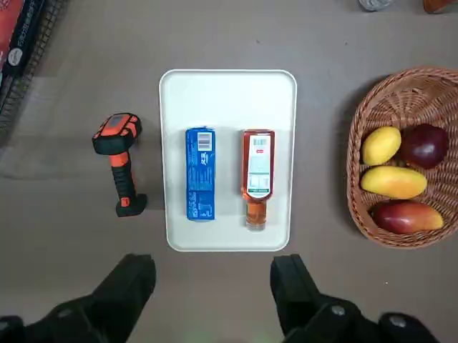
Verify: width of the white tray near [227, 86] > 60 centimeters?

No.

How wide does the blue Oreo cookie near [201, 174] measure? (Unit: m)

0.052 meters.

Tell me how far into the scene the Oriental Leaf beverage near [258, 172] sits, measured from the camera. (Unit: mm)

513 millimeters.

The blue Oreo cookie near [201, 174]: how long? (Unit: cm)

17.5 centimeters.

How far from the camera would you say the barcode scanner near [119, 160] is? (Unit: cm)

48.8 centimeters.

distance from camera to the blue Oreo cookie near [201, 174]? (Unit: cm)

51.7 centimeters.

